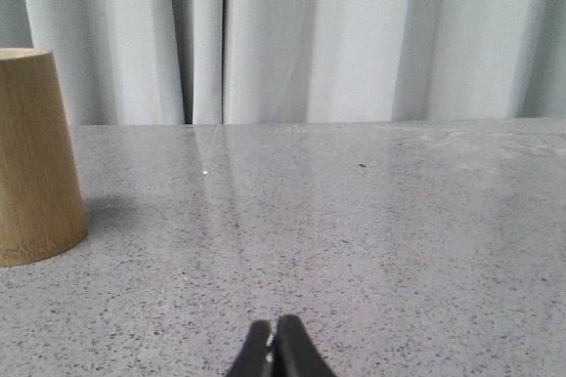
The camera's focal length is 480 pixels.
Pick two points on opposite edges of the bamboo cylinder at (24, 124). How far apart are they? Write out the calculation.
Actual span ≈ 14.6 cm
Edges: (24, 49), (24, 263)
Span in pixels = 263 - 49 = 214 px
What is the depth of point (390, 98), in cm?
65.9
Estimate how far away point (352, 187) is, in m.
0.45
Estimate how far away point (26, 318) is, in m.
0.27
